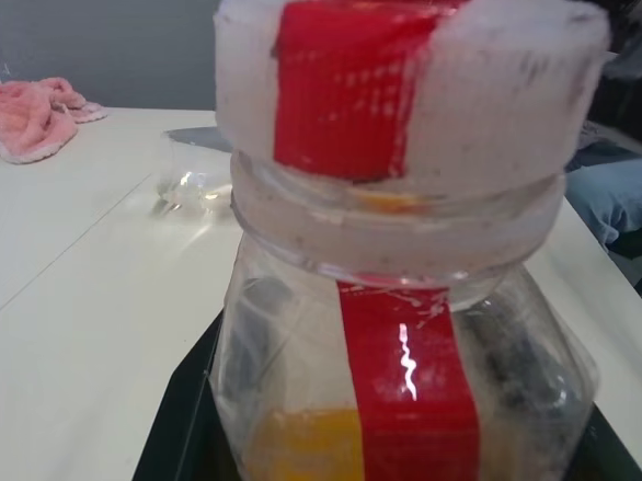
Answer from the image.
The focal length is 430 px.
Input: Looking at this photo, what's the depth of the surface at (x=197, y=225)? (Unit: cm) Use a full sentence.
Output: The range from the camera to the surface at (x=197, y=225) is 35.5cm.
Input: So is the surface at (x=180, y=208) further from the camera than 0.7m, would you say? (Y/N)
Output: N
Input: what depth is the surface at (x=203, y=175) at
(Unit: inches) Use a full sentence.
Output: From the lens, the surface at (x=203, y=175) is about 14.5in away.
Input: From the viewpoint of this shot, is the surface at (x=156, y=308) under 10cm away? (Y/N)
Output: N
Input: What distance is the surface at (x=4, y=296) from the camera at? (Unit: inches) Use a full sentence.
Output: From the lens, the surface at (x=4, y=296) is about 11.1in away.
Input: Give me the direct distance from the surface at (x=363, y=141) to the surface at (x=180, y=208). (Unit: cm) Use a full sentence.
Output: The actual distance between the surface at (x=363, y=141) and the surface at (x=180, y=208) is close to 31.4cm.
